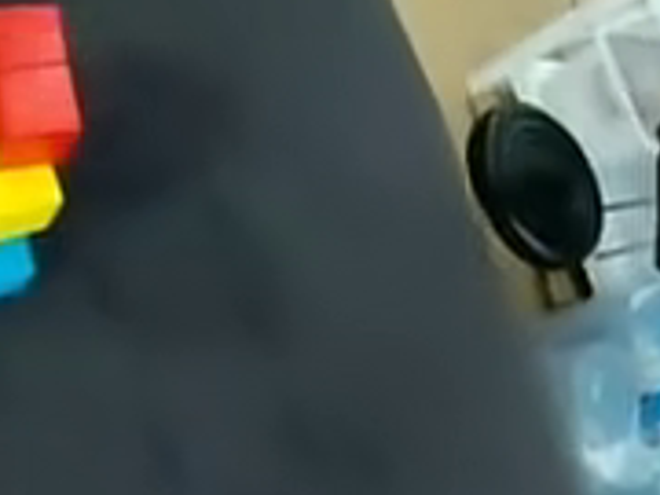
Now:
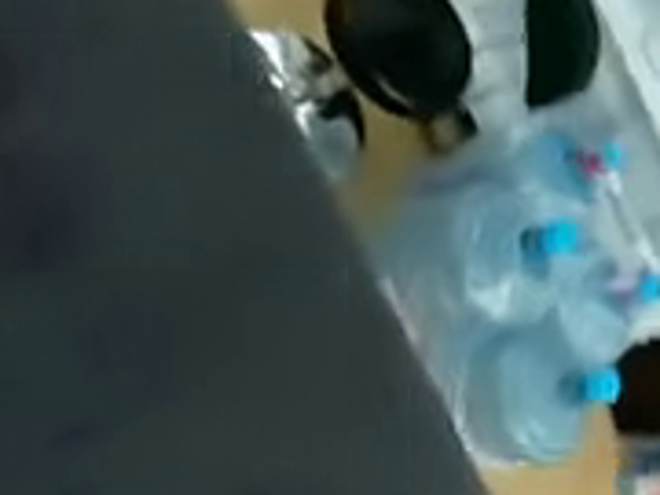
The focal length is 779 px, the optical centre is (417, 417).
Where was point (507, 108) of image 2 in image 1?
[628, 269]
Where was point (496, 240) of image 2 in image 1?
[616, 400]
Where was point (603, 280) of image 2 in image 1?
out of view
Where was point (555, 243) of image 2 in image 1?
out of view
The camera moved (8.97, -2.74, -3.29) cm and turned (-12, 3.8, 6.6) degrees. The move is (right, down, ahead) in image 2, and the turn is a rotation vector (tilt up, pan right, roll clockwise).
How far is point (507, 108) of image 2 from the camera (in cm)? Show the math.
Same point in image 1: (628, 269)
Lens distortion: too large to triangulate
Estimated depth ≈ 138.0 cm
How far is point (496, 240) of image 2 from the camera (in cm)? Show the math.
Same point in image 1: (616, 400)
Lens distortion: small
Without the rotation = (616, 400) rotated by (12, -3.8, -6.6) degrees = (554, 215)
Parallax in x = 554 - 496 = 58 px
Pixels from centre = 554 - 417 = 137 px
Depth = (focal length × move right - pixels from centre × move ahead) / parallax = (779 × 8.97 - 137 × (-3.29)) / 58 = (6987.63 - (-450.73)) / 58 = 7438.36 / 58 = 128.2 cm
